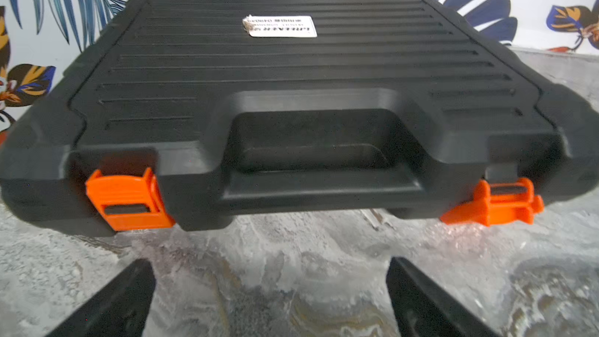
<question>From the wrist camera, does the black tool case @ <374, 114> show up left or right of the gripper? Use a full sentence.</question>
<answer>Compared with the jaws, the black tool case @ <374, 114> is off to the right.</answer>
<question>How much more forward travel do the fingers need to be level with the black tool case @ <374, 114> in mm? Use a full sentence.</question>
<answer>The forward distance from the fingertips along the tool axis to the black tool case @ <374, 114> is 89 mm.</answer>
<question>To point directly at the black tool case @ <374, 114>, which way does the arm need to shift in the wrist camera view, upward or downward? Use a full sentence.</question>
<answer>To point straight at the black tool case @ <374, 114>, the robot's hand shifts in its camera picture up.</answer>
